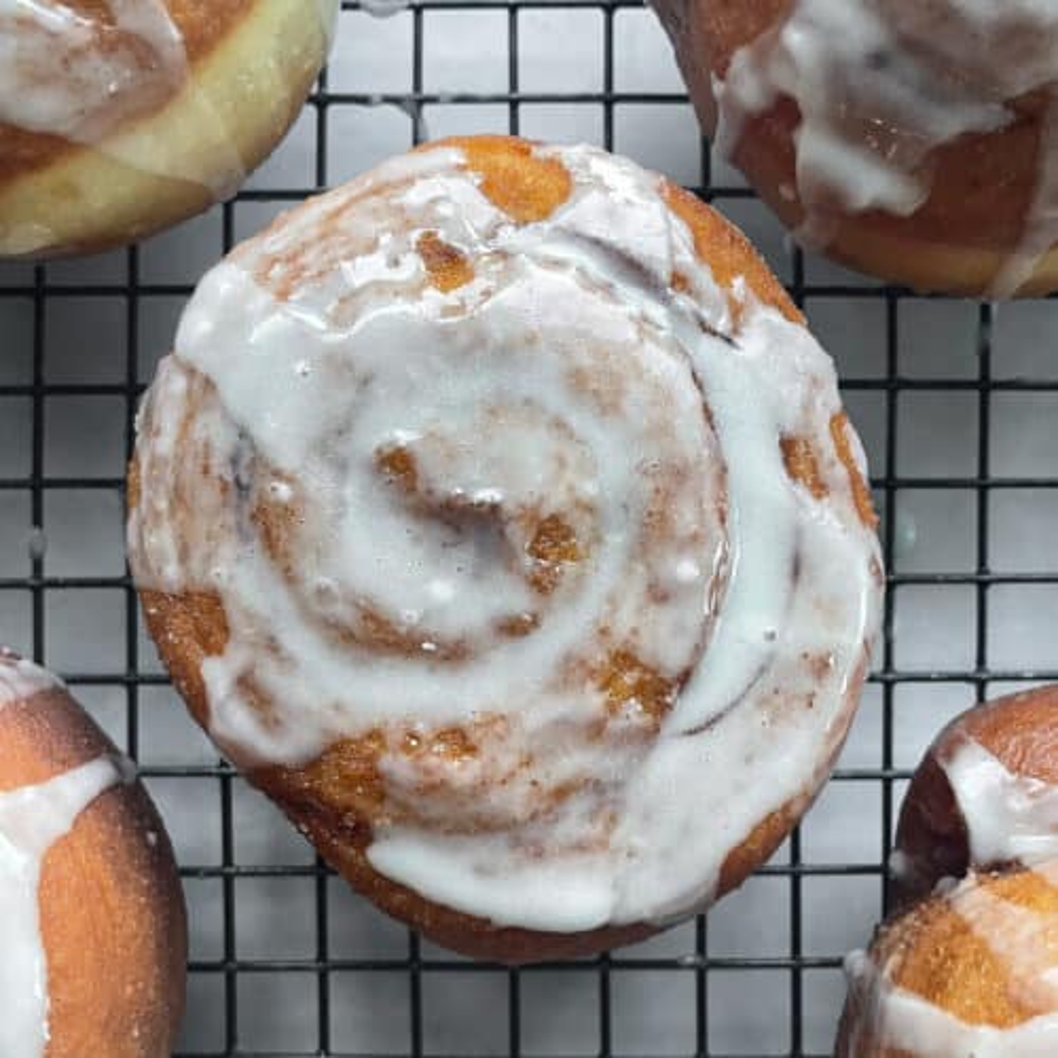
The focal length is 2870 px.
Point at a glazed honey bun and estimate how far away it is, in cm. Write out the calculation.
Position in the image: (511, 538)
Opposite edges: (365, 176), (663, 919)
Apparent size = sqrt((663 - 365)**2 + (919 - 176)**2) = 801 px
Actual size ~ 10.0 cm
Distance = focal length * actual size / apparent size = 2870 * 10.0 / 801 = 35.8 cm
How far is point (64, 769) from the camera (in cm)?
37.4
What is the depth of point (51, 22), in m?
0.365
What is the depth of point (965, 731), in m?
0.389
